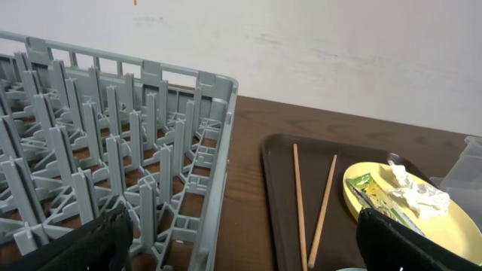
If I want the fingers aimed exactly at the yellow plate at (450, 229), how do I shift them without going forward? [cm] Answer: right 29.4, then down 19.8
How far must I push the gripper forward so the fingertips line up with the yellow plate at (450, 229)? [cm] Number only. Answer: 17.9
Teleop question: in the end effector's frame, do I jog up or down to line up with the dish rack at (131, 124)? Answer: down
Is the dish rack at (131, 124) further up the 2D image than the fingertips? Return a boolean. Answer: True
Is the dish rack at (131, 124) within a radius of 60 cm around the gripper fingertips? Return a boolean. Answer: True
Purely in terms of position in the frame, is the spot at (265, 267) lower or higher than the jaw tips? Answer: Lower
